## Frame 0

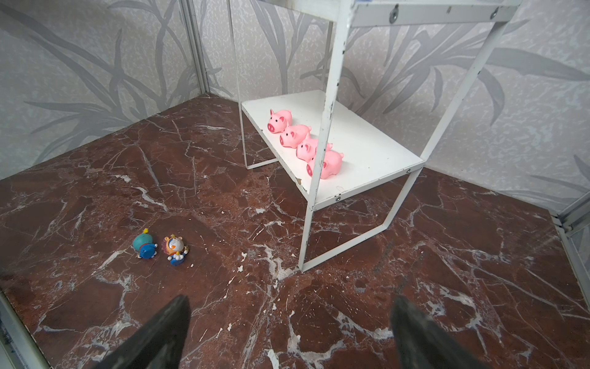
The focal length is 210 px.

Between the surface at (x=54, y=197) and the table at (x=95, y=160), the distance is 12.6 cm.
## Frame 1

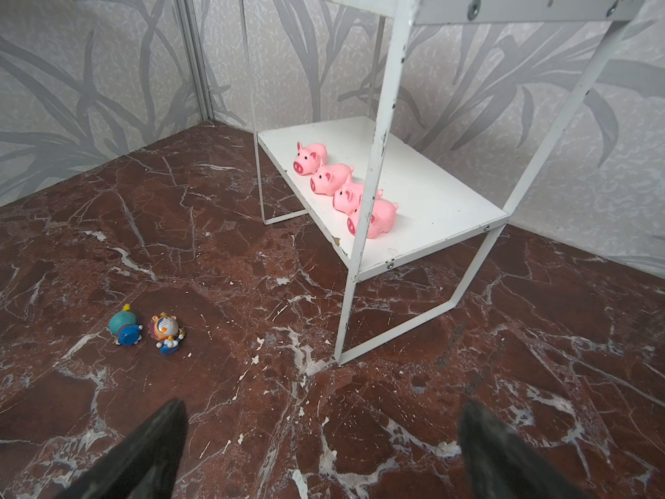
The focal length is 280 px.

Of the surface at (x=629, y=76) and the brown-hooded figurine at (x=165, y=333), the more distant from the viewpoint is the surface at (x=629, y=76).
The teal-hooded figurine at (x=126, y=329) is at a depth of 33.8 cm.
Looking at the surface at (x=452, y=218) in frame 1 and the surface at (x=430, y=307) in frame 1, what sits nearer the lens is the surface at (x=452, y=218) in frame 1.
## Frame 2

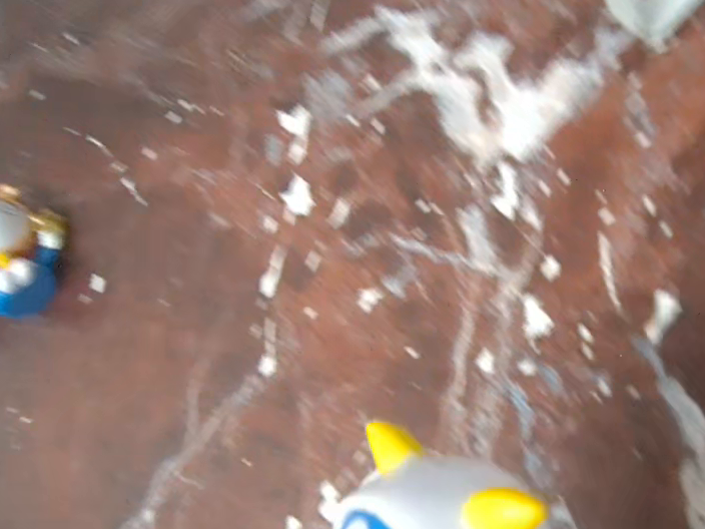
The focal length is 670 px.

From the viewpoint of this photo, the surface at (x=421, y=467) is 8.3 cm away.
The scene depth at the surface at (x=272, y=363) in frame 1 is 35.0 cm.
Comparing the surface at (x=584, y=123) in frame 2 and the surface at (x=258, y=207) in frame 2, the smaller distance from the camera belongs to the surface at (x=584, y=123) in frame 2.
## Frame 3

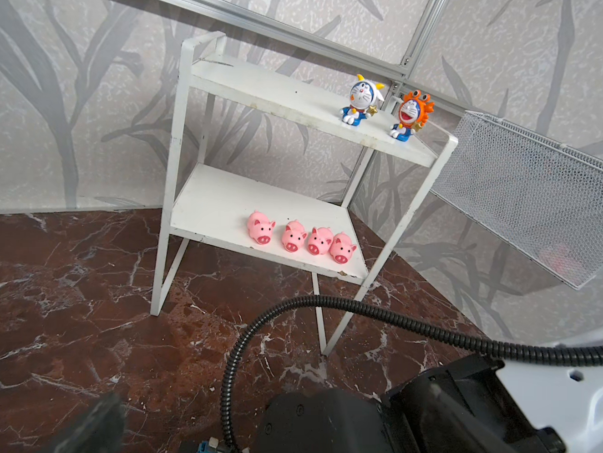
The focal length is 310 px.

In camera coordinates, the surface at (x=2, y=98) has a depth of 45.1 cm.
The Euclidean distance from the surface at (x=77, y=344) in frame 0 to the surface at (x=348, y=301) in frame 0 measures 38.2 cm.
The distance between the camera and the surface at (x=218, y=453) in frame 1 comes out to 28.0 cm.
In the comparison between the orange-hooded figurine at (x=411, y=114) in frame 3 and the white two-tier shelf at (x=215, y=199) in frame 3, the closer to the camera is the orange-hooded figurine.
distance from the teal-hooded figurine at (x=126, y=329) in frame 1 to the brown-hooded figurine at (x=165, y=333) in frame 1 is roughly 5.1 cm
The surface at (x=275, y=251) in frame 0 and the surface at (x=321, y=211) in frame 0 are 13.4 cm apart.
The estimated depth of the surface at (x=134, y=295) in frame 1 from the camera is 39.8 cm.
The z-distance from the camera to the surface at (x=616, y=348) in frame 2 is 14.4 cm.
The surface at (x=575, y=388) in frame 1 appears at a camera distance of 36.6 cm.
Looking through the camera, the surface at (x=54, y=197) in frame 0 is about 44.9 cm away.
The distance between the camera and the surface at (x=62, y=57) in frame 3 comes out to 47.1 cm.
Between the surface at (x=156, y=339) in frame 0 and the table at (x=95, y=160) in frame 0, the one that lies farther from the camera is the table at (x=95, y=160) in frame 0.
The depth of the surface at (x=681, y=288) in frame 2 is 14.0 cm.
